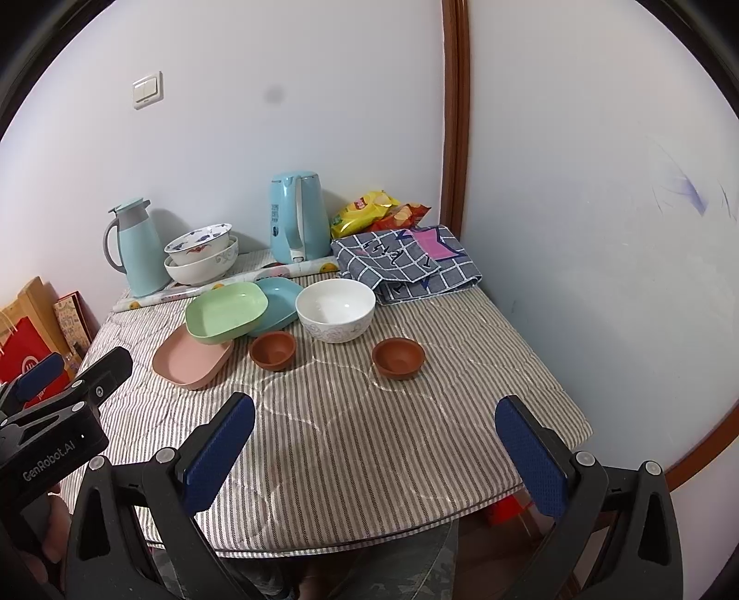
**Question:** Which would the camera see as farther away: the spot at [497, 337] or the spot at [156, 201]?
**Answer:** spot at [156, 201]

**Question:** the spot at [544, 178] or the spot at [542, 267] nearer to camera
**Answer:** spot at [544, 178]

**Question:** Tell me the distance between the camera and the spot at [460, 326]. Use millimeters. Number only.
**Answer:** 465

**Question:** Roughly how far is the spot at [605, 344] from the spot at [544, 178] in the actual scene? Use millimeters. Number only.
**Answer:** 324

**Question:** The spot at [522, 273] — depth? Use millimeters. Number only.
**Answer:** 567

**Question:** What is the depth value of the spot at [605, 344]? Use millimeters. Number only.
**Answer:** 363

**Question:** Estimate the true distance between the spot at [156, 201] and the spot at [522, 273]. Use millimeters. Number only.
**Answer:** 924

